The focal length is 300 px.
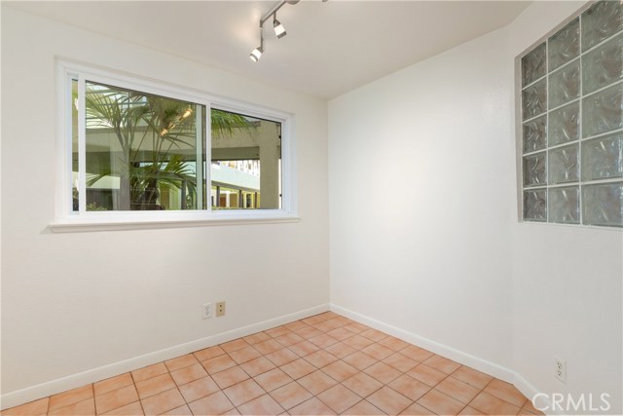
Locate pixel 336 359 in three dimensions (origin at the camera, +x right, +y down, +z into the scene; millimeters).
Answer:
(191, 1159, 2338)

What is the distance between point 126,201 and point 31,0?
1.27 metres

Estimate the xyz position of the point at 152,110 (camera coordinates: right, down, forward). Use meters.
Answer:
(-1.26, -0.77, 2.40)

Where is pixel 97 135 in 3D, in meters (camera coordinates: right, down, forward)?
(-1.52, -0.51, 2.17)

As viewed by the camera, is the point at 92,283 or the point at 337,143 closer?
the point at 92,283

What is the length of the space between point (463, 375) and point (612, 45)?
2.03 m

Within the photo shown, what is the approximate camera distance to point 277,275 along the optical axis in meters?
2.97

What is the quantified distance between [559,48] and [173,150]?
8.69 ft

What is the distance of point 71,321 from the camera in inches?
77.1

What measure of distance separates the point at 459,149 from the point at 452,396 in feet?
5.41

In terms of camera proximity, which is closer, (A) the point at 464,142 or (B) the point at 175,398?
(B) the point at 175,398

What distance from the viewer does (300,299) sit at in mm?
3148

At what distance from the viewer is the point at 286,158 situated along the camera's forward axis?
10.5ft

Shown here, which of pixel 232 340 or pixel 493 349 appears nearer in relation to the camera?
pixel 493 349

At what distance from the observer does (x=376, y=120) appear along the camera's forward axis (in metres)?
2.88

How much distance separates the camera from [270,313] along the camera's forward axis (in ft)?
9.59

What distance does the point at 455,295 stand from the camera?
228 cm

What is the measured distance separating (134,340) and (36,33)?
2.08 metres

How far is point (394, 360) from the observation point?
90.5 inches

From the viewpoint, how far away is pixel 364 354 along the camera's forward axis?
2.41 meters

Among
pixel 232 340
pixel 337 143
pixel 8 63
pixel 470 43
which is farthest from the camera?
pixel 337 143

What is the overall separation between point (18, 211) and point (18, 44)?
0.99m

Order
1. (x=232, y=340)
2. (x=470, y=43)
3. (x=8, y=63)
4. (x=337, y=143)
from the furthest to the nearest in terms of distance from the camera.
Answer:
(x=337, y=143)
(x=232, y=340)
(x=470, y=43)
(x=8, y=63)
